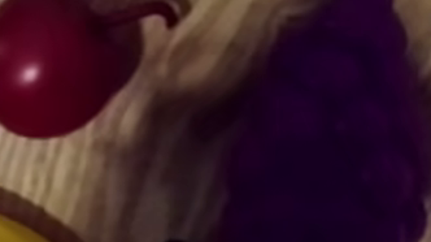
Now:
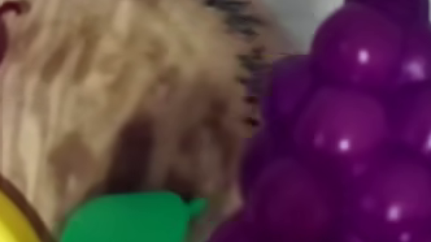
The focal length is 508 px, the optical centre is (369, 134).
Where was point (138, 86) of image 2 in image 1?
hidden
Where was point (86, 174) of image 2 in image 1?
out of view
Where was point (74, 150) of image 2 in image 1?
out of view
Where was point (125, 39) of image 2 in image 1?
hidden
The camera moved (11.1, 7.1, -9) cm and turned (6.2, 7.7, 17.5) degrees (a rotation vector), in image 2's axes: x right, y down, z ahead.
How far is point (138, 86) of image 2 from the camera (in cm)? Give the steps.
Match in image 1: hidden, so can't triangulate
Depth ~ 26.8 cm
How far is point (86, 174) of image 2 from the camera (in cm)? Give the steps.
Match in image 1: out of view, so can't triangulate
Depth ~ 25.9 cm
